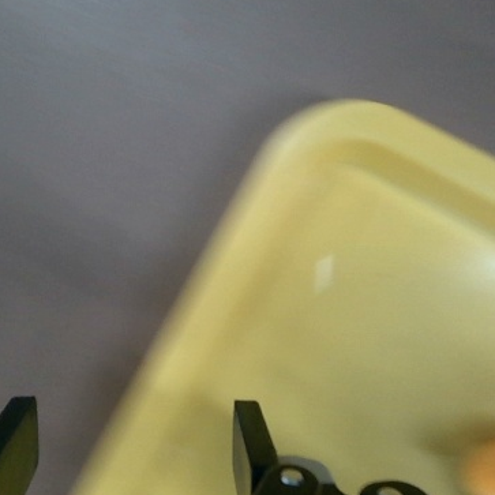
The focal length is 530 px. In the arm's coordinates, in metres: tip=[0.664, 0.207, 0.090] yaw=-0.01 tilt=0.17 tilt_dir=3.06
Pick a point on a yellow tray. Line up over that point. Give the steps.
Yellow tray: pixel (397, 291)
Going straight down, the gripper lands at: (170, 358)
Error right in the image ≈ 0.098 m
Error up in the image ≈ 0.025 m
Image right, in the arm's axes = (cos(yaw), sin(yaw)) = (cos(-0.01), sin(-0.01)) = (1.000, -0.010)
Image up, in the arm's axes = (-sin(yaw), cos(yaw)) = (0.010, 1.000)
Move = error right · image right + error up · image up = 0.098 · (1.000, -0.010) + 0.025 · (0.010, 1.000) = (0.098, 0.024) m
New position = tip + move = (0.664, 0.207) + (0.098, 0.024) = (0.762, 0.231) m
Distance to move = √(0.098² + 0.024²) = 0.101 m
Already lined up (within 0.02 m)? 0.101 ≥ 0.02, so no
